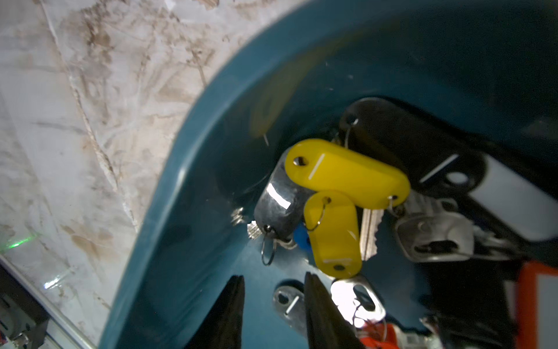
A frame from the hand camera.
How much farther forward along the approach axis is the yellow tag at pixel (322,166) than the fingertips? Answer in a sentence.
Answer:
In the gripper's forward direction, the gap from the tips to the yellow tag at pixel (322,166) measures 0.005 meters.
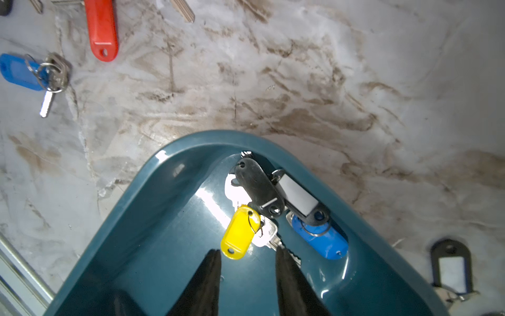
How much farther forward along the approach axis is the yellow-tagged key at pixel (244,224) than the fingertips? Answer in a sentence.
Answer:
In the gripper's forward direction, the gap from the tips to the yellow-tagged key at pixel (244,224) measures 0.038 meters.
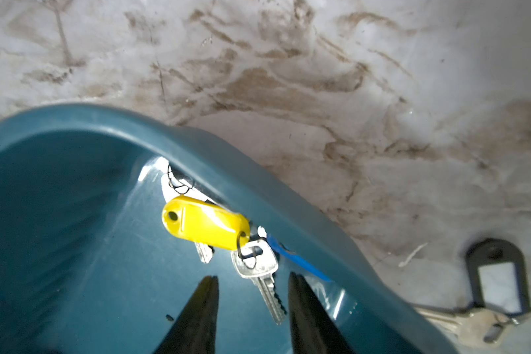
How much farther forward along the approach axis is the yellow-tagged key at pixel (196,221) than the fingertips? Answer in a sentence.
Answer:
In the gripper's forward direction, the gap from the tips to the yellow-tagged key at pixel (196,221) measures 0.028 meters.
